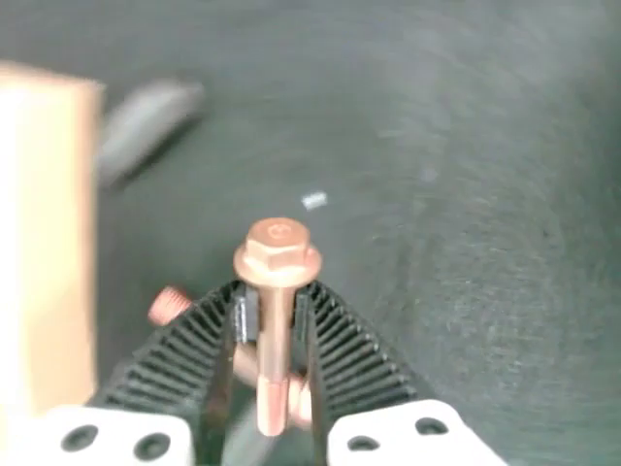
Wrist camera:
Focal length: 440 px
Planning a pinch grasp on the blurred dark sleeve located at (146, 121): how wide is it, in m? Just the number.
0.022
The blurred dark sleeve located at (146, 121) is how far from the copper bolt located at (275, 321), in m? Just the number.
0.084
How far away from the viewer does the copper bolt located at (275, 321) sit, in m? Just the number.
0.126
